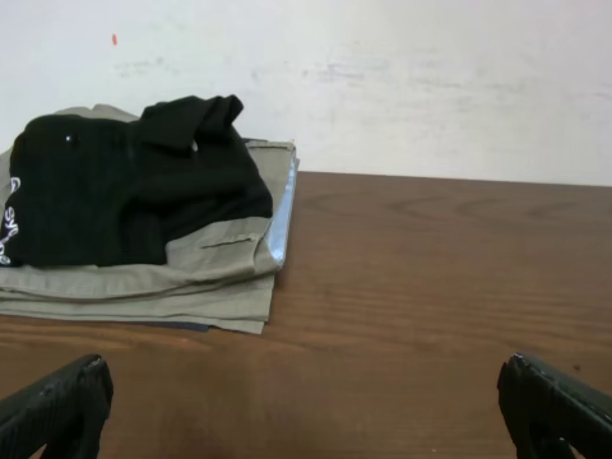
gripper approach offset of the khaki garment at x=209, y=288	0.200 m.
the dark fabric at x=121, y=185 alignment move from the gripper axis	0.151 m left / 0.043 m down.
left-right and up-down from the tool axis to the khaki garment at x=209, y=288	0.077 m left / 0.111 m down.
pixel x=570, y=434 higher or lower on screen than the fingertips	Lower.
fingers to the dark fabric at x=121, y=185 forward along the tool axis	0.247 m.
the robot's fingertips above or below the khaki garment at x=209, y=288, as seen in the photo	Below.
